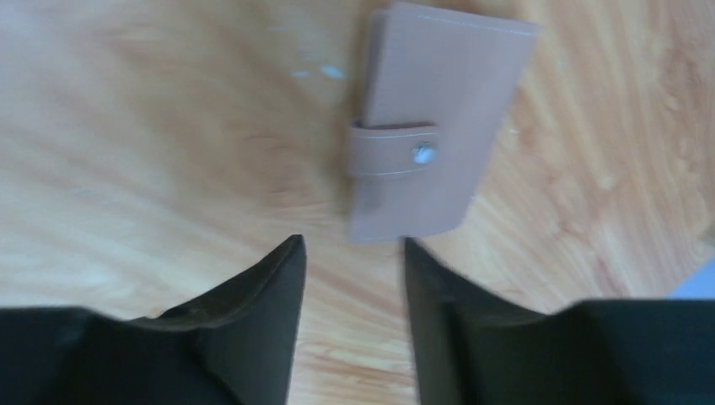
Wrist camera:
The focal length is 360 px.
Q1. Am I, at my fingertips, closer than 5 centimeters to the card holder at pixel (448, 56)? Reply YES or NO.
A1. NO

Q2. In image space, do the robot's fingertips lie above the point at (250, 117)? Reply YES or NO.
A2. NO

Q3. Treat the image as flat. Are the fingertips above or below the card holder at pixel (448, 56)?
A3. below

